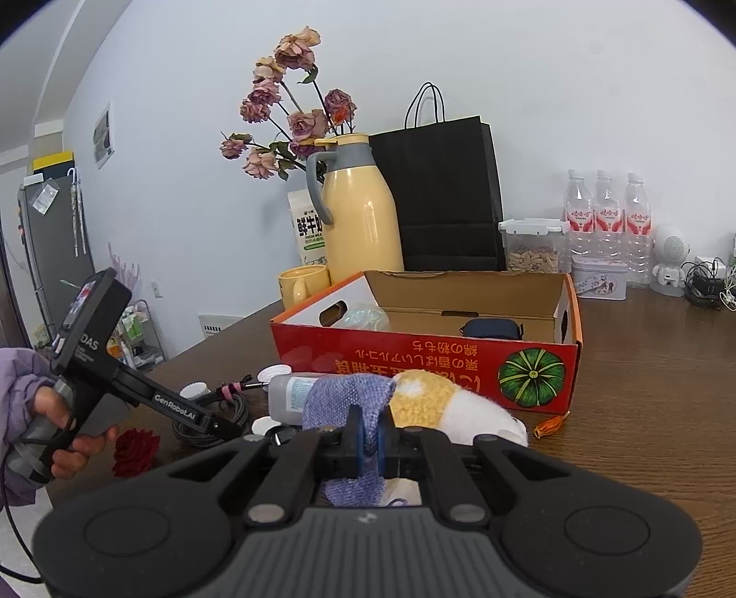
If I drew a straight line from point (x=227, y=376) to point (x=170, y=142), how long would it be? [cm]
123.1
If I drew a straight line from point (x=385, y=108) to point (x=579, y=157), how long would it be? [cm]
44.2
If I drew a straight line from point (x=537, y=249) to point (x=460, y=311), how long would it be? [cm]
18.5
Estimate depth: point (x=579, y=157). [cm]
51.7
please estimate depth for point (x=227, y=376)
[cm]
43.6
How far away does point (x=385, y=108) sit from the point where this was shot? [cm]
66.9
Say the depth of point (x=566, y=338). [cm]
29.4
